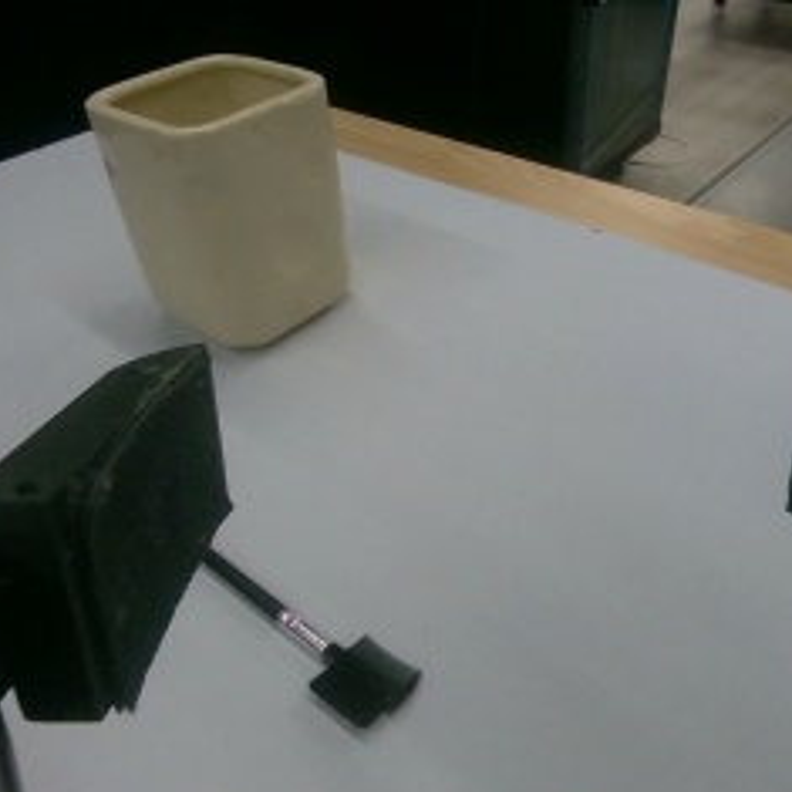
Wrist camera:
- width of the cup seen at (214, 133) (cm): 10
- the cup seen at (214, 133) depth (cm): 28
